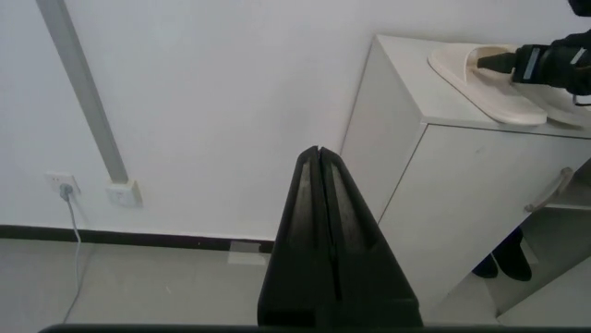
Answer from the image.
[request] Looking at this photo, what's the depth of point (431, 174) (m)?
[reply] About 0.406 metres.
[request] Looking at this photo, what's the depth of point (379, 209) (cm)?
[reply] About 47.7 centimetres.
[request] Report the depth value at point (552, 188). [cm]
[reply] About 44.6 centimetres.
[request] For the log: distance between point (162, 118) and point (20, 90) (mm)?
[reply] About 301 millimetres.
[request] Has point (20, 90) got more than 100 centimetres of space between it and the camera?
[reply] Nope.
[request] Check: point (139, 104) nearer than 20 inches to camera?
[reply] Nope.
